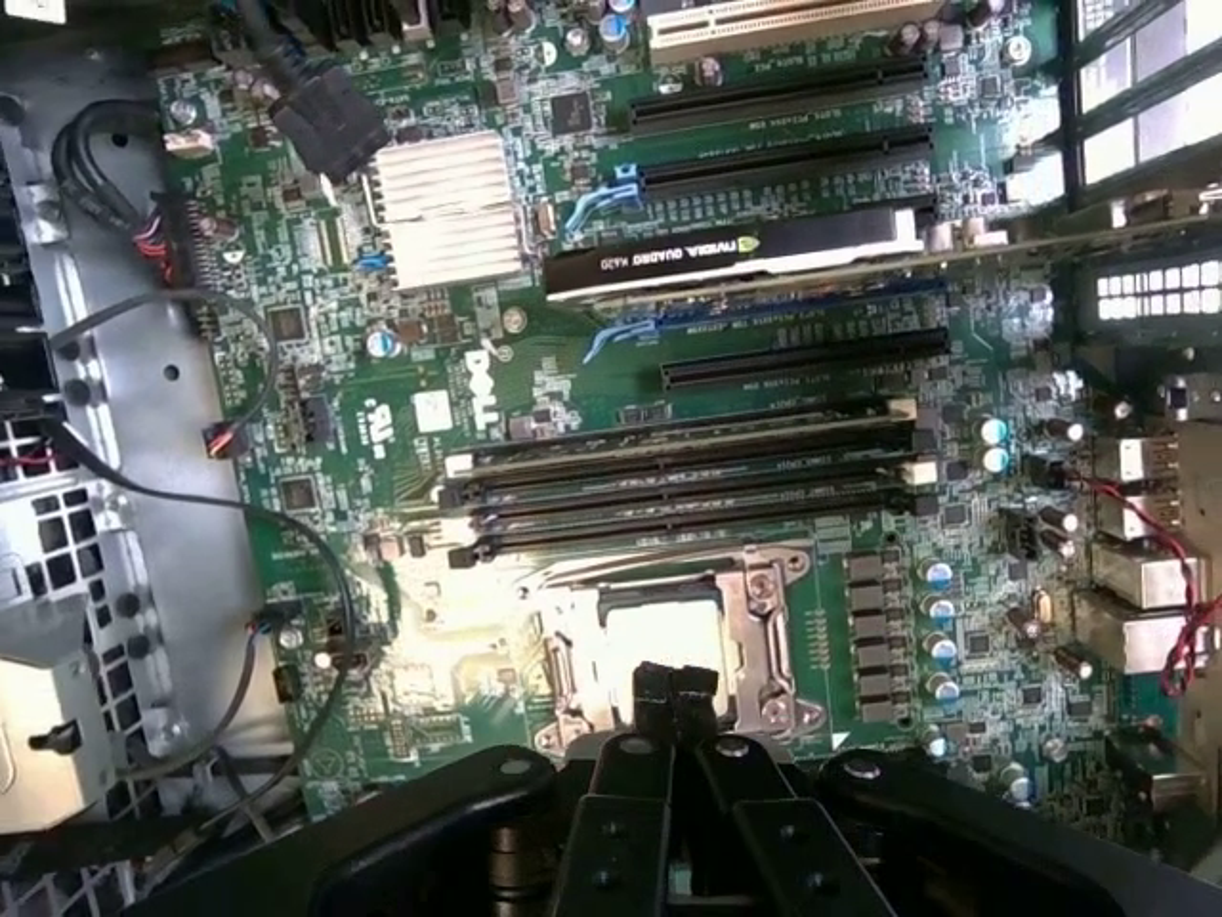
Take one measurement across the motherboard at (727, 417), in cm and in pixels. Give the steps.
True size ≈ 27.8 cm
Edges: (266, 417), (1087, 417)
Size in pixels = 1087 - 266 = 821 px
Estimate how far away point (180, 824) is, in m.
0.28
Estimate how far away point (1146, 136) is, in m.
0.20
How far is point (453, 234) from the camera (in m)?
0.24
